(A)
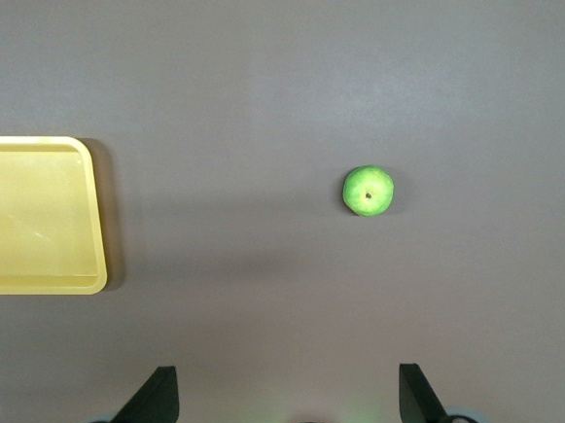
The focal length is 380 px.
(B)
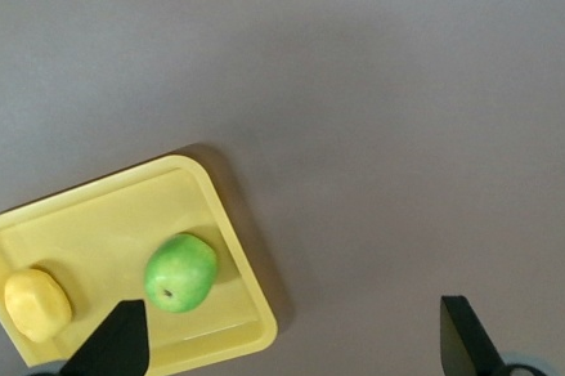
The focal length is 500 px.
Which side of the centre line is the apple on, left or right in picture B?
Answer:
Left.
